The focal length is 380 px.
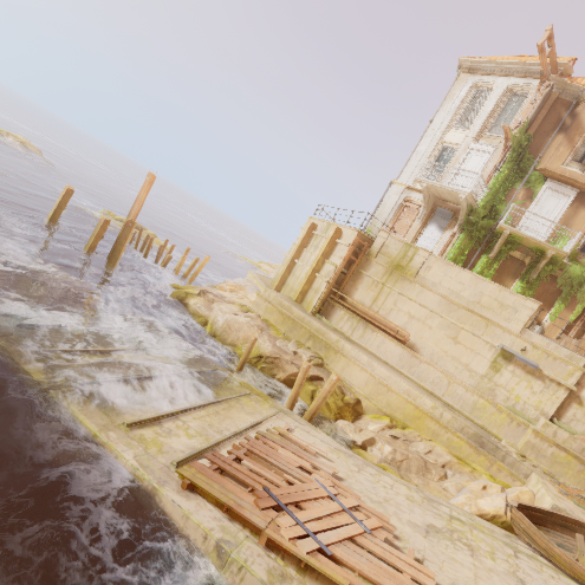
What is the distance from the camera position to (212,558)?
249 inches

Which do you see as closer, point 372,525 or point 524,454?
point 372,525

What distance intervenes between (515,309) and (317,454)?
11.0 meters

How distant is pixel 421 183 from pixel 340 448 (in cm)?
1686

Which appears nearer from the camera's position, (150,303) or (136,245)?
(150,303)

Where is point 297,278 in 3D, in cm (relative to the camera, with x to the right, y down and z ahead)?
(31, -79, 2402)

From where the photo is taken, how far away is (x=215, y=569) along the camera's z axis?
627 cm

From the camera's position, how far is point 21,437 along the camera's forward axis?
756 centimetres

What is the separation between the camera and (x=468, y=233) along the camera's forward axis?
71.8 feet

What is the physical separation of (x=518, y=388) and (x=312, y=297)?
10.7 m

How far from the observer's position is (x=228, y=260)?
5856 cm

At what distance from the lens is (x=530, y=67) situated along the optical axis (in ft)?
73.0

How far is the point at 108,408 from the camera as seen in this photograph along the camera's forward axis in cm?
872

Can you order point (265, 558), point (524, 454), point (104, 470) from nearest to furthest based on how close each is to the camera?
point (265, 558), point (104, 470), point (524, 454)

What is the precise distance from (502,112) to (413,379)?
57.0 ft

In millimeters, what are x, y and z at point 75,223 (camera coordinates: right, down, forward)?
(-15823, -4839, 28455)

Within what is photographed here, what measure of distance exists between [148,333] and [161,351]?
4.59 ft

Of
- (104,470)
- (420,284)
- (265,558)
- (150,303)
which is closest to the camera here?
(265,558)

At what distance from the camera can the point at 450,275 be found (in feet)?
58.1

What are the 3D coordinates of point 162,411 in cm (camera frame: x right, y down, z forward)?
(-340, 316, 976)

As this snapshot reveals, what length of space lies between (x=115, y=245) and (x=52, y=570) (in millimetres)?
15586

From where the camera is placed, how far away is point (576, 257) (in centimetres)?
2001

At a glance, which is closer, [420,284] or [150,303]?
[420,284]
